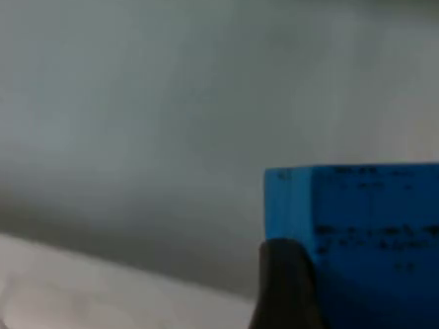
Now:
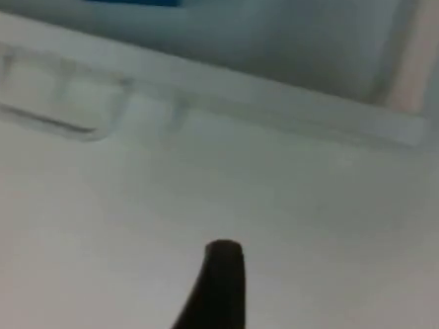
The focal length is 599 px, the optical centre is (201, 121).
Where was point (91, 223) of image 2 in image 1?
out of view
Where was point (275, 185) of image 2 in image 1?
out of view
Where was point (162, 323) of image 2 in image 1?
out of view
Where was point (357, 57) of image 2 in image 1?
hidden
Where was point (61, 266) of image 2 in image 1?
out of view
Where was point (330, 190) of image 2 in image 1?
out of view
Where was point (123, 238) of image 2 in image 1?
out of view
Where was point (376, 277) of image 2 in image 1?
out of view
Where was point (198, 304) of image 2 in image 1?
on the gripper
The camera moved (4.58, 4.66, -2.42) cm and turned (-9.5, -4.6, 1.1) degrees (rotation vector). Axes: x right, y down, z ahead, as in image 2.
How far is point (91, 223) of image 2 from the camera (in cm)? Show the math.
In image 1: out of view, so can't triangulate
Depth by eye ≈ 30.2 cm
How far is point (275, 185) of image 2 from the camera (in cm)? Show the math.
In image 1: out of view, so can't triangulate
Depth by eye ≈ 30.2 cm
